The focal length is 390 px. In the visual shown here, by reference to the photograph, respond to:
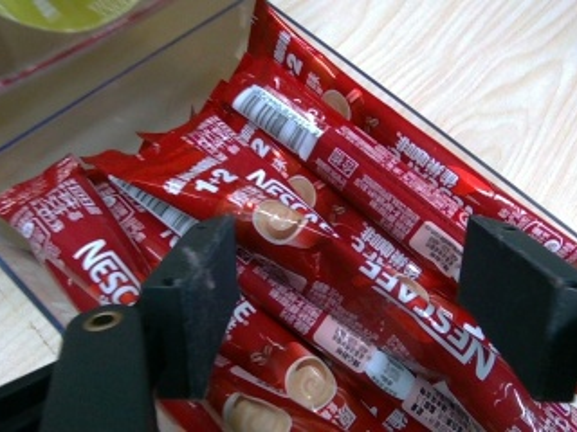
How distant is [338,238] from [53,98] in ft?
0.295

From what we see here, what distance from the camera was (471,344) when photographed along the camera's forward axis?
0.089 m

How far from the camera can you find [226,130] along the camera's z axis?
14.1 centimetres

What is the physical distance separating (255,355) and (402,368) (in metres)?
0.041

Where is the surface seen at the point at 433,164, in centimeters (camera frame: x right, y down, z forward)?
(4.8, -1.7, 12.7)

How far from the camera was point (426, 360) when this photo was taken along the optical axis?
95 mm

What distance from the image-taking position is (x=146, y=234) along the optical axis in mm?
118

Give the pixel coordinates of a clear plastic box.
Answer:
(69, 116)

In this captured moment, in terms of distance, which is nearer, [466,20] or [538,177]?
[538,177]

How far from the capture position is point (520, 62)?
0.244 meters

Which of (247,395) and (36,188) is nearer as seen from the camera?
(247,395)

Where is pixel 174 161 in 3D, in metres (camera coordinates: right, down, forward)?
(-0.035, -0.017, 0.123)

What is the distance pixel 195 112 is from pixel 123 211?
0.060 metres

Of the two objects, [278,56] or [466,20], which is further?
[466,20]

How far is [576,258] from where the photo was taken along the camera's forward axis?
11.5 centimetres

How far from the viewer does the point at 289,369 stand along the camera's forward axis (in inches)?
4.15

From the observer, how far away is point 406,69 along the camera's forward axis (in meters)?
0.242
